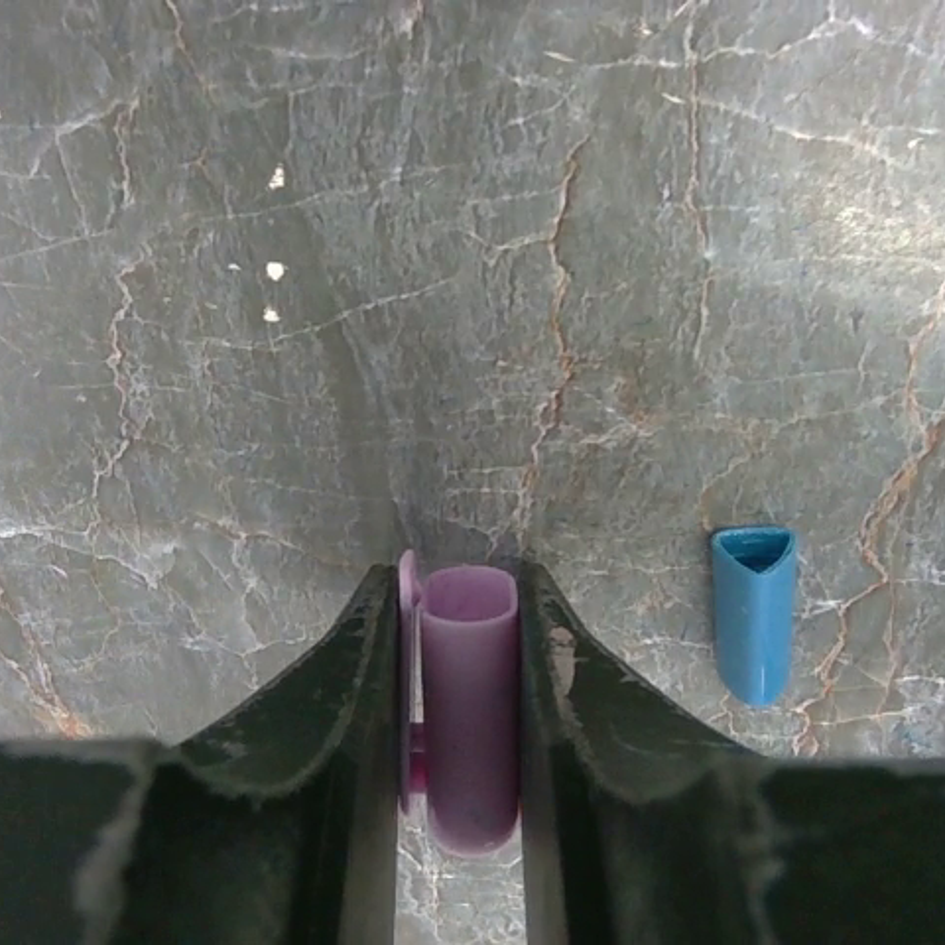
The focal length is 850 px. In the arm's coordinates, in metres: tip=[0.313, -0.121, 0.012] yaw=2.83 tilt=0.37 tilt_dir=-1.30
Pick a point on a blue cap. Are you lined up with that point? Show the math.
Blue cap: pixel (753, 550)
Where the gripper would land: (462, 581)
Error right in the picture: about 0.048 m
Error up in the picture: about 0.012 m
Picture right, in the arm's axes = (cos(yaw), sin(yaw)) = (cos(2.83), sin(2.83)) = (-0.952, 0.307)
Picture up, in the arm's axes = (-sin(yaw), cos(yaw)) = (-0.307, -0.952)
Move = error right * picture right + error up * picture up = 0.048 * (-0.952, 0.307) + 0.012 * (-0.307, -0.952) = (-0.049, 0.003) m
Target = tip + move = (0.313, -0.121) + (-0.049, 0.003) = (0.264, -0.118) m
Length of the move = sqrt((-0.049)^2 + 0.003^2) = 0.049 m
Lined up (within 0.02 m)? 0.049 >= 0.02, so no
